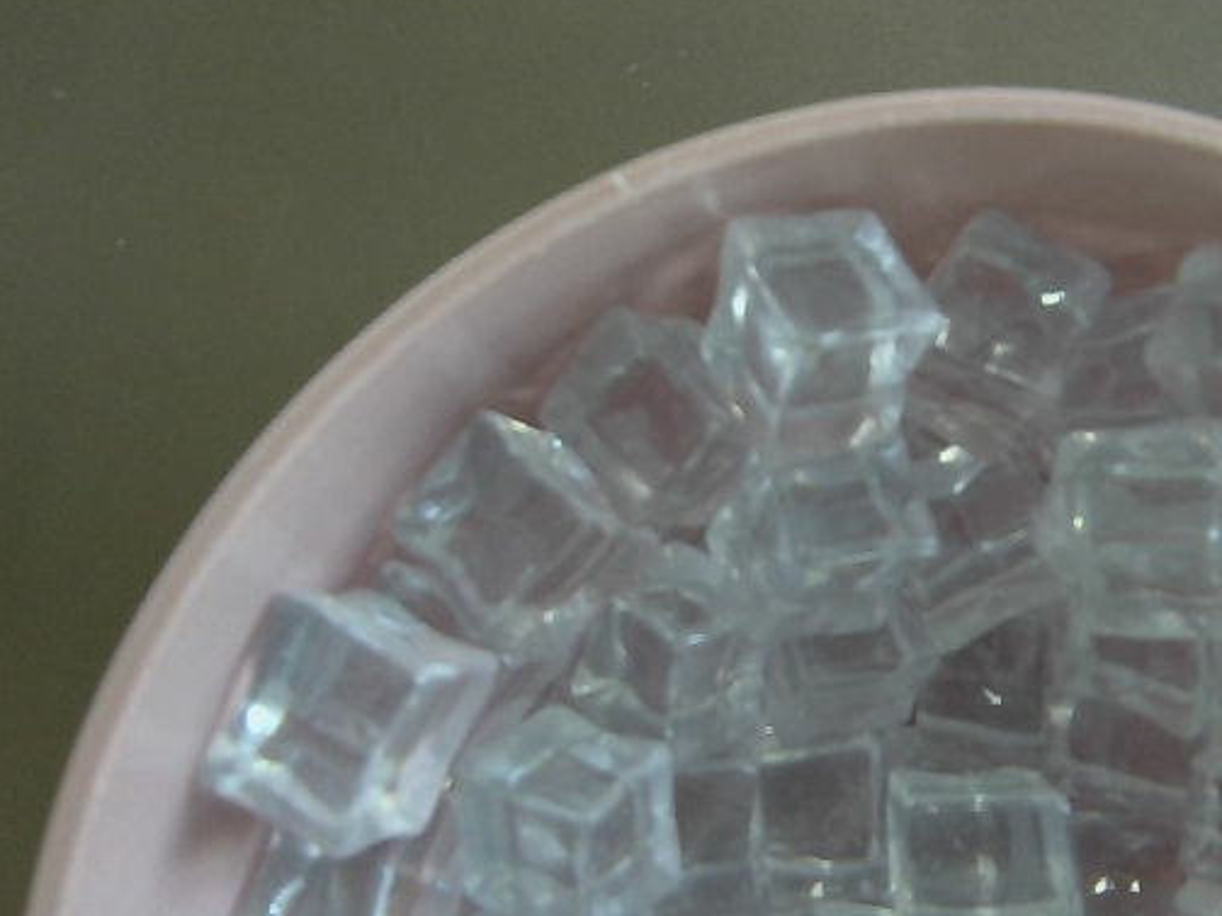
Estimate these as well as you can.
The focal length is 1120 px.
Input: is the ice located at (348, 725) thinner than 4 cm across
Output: Yes.
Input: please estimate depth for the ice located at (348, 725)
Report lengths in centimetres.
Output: About 12.5 cm.
